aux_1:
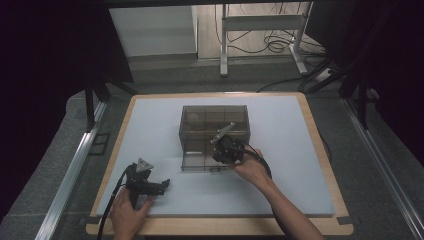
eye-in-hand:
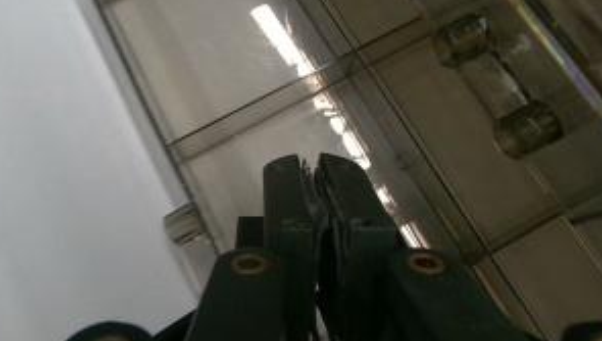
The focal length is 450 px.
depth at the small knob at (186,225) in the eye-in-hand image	0.125 m
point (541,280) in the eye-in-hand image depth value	0.146 m
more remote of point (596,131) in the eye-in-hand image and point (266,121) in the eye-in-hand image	Point (266,121) in the eye-in-hand image
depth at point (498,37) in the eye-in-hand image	0.106 m
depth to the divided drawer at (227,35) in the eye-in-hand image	0.163 m
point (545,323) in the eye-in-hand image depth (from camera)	0.143 m
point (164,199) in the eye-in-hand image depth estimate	0.146 m
